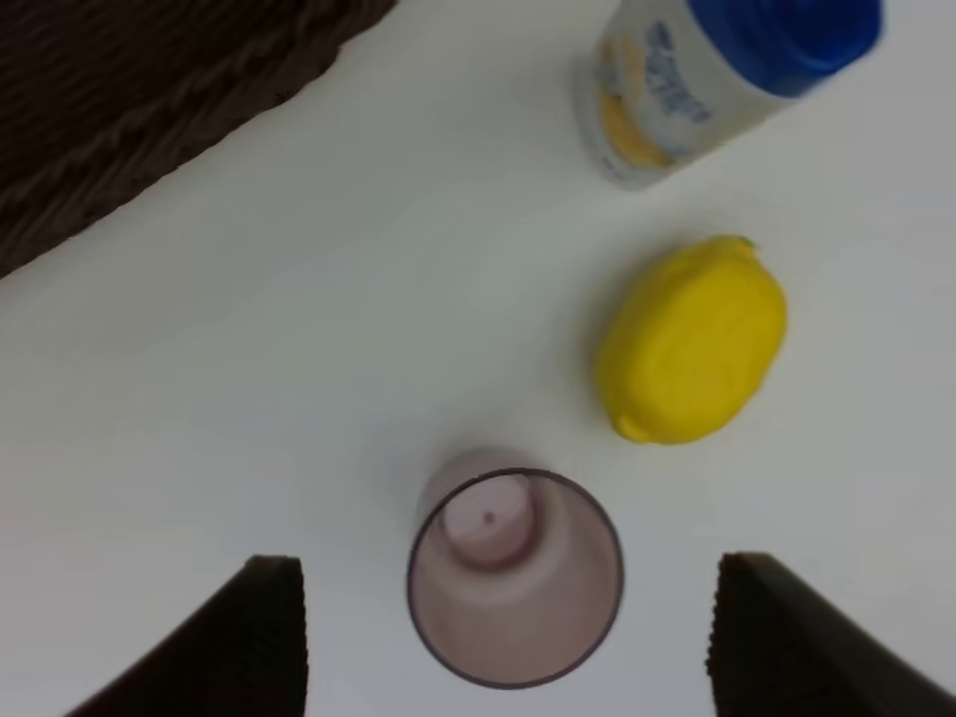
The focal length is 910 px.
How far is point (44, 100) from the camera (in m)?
0.35
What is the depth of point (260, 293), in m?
0.37
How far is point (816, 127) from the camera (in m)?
0.39
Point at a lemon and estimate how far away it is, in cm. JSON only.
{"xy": [692, 344], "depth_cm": 32.6}
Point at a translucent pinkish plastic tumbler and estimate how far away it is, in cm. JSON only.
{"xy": [516, 563], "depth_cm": 38.2}
